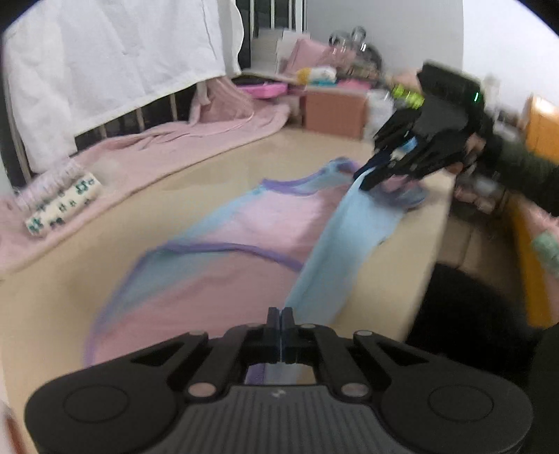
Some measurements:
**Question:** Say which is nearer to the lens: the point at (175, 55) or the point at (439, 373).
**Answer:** the point at (439, 373)

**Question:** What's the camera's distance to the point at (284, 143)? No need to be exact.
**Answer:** 25 inches

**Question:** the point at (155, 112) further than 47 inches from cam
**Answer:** no

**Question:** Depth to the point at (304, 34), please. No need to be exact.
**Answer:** 29 inches

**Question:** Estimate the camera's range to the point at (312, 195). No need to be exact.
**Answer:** 16 inches

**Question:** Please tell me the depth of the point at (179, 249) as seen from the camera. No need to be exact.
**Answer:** 12 inches

